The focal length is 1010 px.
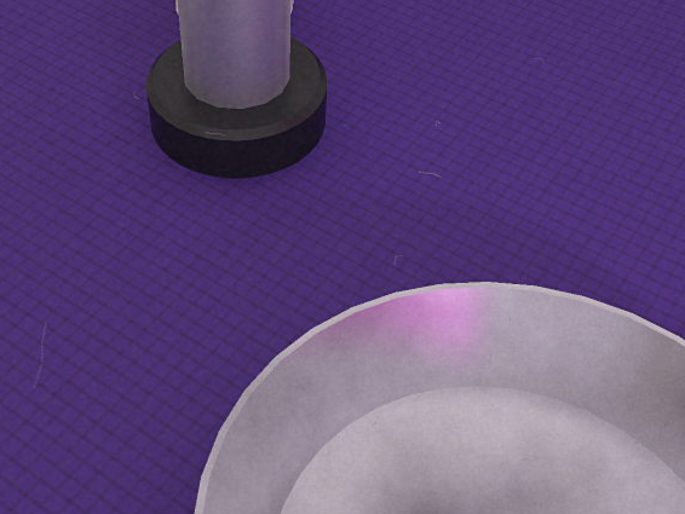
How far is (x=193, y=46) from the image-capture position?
1.678 feet

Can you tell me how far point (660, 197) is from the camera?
0.552 metres

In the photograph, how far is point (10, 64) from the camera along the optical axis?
0.606 metres

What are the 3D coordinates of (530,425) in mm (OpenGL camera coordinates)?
(82, -74, -447)

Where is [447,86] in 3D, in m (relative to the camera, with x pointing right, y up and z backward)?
(0.063, 0.102, -0.609)

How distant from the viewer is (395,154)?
1.859ft

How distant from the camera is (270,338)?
0.476 metres

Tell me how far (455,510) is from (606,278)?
0.519ft

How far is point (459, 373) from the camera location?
456 mm

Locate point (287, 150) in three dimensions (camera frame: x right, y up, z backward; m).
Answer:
(-0.030, 0.057, -0.540)

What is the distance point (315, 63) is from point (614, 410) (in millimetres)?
248

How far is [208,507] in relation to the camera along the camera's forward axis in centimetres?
37.0

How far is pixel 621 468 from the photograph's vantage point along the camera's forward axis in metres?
0.435

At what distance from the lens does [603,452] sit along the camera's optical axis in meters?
0.439
